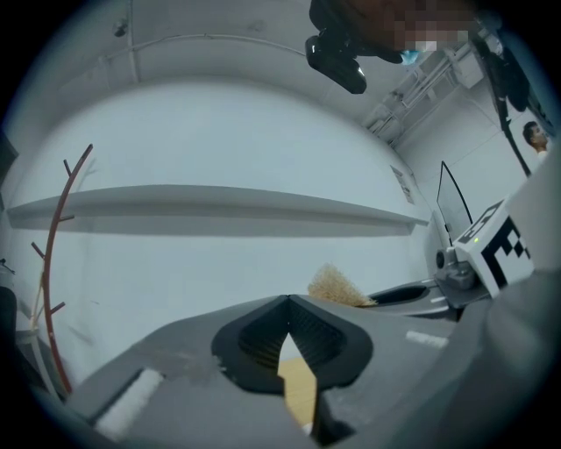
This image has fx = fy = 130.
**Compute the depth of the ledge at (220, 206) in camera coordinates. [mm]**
561 mm

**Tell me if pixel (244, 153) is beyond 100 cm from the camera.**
No

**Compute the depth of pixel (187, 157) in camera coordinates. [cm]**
42.6 cm

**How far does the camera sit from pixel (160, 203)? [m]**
0.467 m

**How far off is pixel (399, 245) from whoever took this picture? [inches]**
36.7 in

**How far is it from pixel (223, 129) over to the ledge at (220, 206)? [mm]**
382 mm

